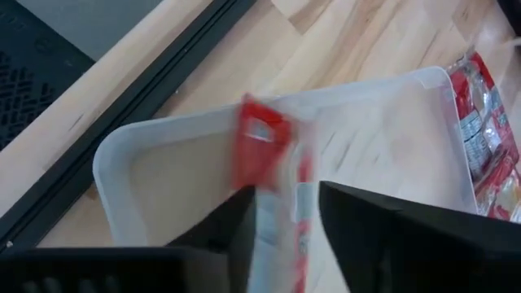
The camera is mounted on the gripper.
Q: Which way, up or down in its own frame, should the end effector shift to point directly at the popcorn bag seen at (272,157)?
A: Down
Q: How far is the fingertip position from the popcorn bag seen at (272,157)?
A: Roughly 3.9 in
